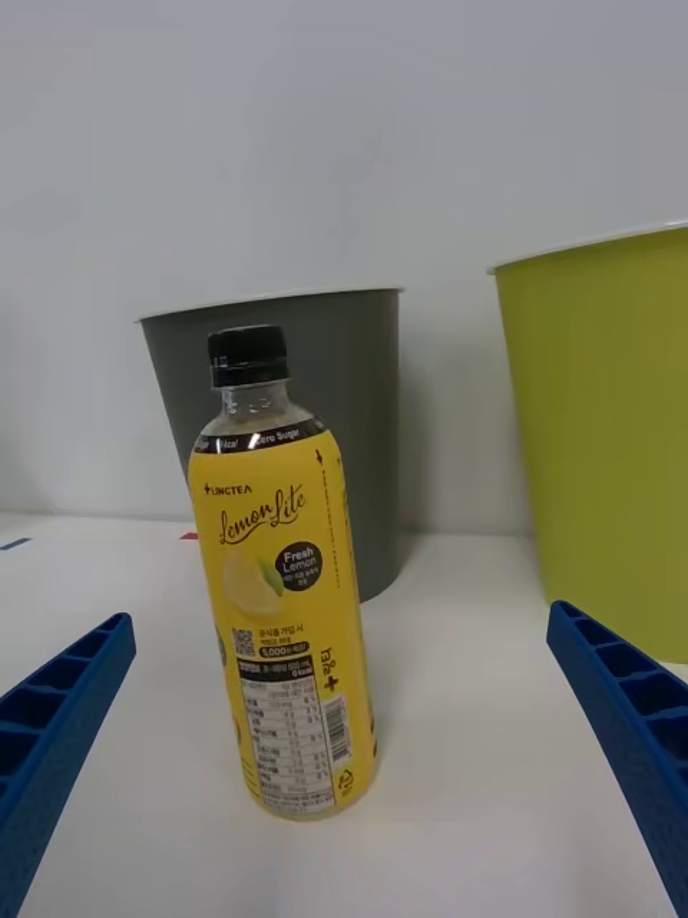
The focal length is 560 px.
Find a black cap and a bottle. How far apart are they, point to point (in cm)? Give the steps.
Black cap: pixel (247, 355), depth ~ 20.8 cm
Bottle: pixel (268, 495), depth ~ 20.5 cm
Difference across the image ~ 5.3 cm
Depth difference = 20.8 - 20.5 = 0.3 cm
Straight-line distance = sqrt(difference across the image**2 + depth difference**2) = sqrt(5.3**2 + 0.3**2) = 5.3 cm
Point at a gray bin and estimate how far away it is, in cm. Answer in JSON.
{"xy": [343, 359], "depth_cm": 37.6}
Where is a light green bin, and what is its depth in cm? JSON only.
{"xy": [598, 362], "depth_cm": 29.1}
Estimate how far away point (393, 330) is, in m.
0.417
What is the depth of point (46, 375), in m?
0.712
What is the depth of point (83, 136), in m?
0.577
